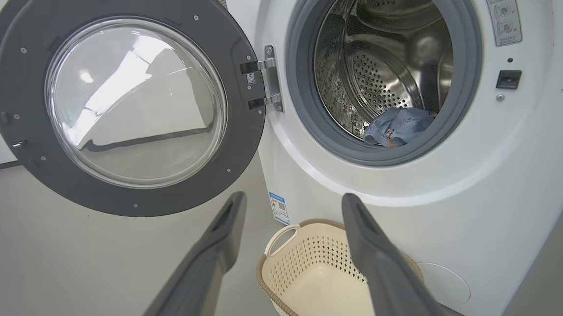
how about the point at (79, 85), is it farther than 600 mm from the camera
no

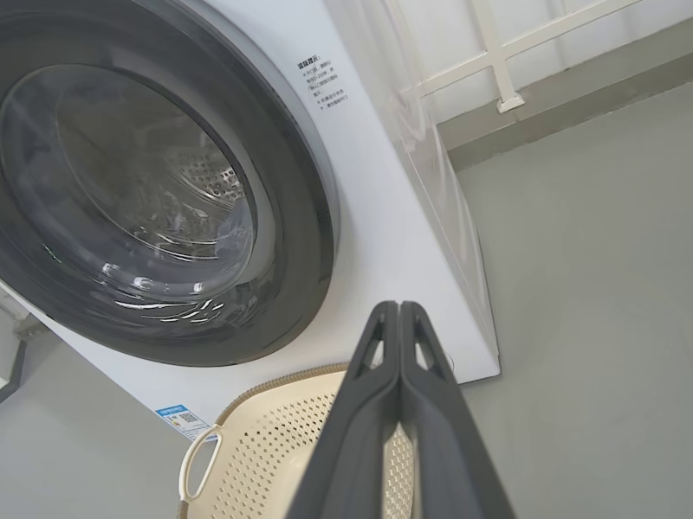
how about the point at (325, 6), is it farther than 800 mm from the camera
no

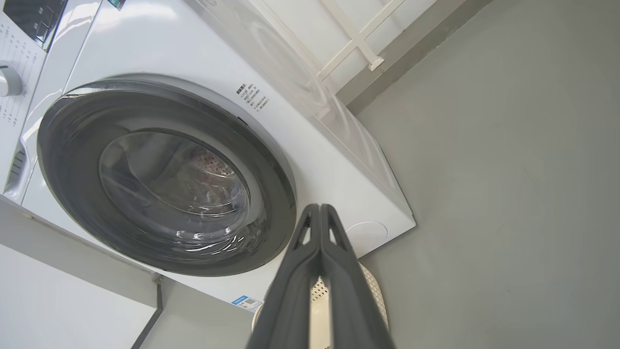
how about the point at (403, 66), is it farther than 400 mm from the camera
yes

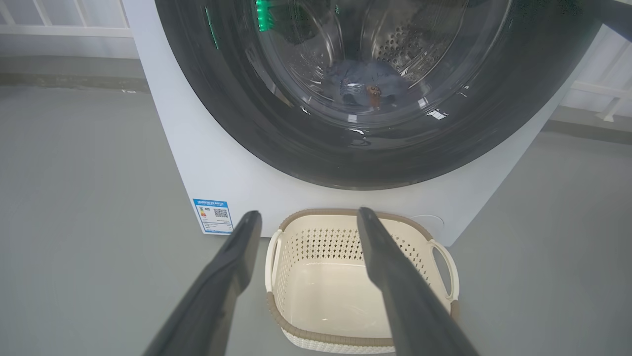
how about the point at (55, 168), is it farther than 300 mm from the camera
yes

